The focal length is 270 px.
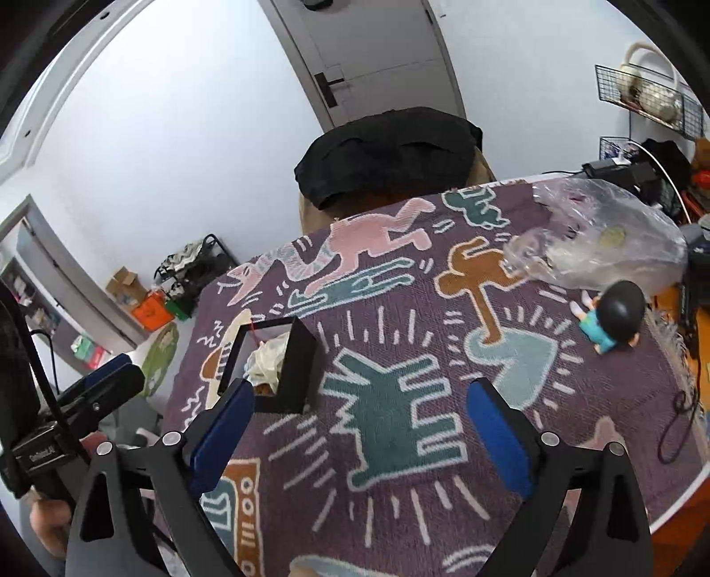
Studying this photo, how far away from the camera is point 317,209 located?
649mm

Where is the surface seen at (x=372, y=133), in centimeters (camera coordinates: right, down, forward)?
(3.2, -44.0, 60.0)

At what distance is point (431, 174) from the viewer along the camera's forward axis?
57.5 cm

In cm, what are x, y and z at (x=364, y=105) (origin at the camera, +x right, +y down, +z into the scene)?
(2.9, -117.5, 129.3)

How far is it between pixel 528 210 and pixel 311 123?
143.5 cm

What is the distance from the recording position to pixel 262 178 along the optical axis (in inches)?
61.51

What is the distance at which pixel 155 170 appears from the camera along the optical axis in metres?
1.33

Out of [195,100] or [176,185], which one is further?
[176,185]

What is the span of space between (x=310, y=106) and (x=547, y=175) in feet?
4.50

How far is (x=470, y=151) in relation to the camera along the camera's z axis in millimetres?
547

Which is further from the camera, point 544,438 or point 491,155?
point 491,155

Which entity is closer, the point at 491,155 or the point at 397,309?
the point at 397,309

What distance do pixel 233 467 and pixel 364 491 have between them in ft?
0.61

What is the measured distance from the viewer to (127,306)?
1.93 m

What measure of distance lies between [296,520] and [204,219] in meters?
2.00

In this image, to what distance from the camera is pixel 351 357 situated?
0.35 metres

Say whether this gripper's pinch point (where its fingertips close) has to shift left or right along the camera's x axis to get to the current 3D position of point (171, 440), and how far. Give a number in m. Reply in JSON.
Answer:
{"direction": "left", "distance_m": 0.063}

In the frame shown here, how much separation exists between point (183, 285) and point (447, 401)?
2152mm

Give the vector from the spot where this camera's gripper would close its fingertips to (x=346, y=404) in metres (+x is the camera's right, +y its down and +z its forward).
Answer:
(-0.017, 0.080, 0.180)

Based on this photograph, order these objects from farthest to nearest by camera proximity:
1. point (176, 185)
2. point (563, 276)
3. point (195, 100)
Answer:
point (176, 185) > point (195, 100) > point (563, 276)

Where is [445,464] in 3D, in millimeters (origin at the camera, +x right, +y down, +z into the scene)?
(84, 155, 225)

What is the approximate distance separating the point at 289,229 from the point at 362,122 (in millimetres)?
1351

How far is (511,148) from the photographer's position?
40.89 inches

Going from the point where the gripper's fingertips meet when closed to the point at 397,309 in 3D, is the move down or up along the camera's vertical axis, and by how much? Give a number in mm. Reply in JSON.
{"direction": "up", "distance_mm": 31}

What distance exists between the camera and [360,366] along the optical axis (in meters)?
0.34

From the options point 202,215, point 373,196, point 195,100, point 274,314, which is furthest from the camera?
point 202,215

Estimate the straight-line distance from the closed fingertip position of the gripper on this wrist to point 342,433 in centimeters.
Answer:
19.1
